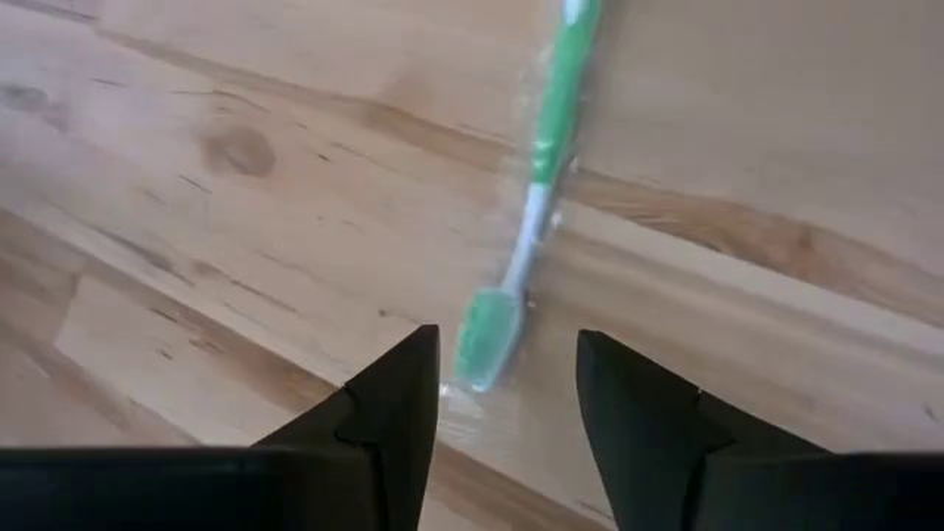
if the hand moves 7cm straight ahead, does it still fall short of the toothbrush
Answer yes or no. no
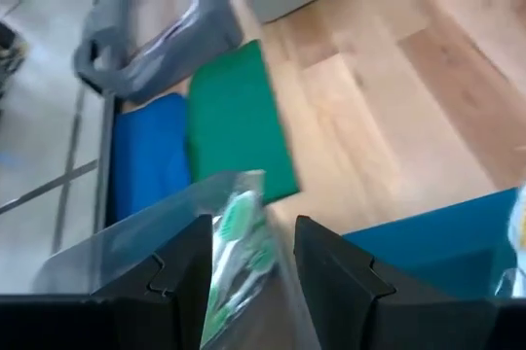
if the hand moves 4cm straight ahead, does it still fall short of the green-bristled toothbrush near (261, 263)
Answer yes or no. yes
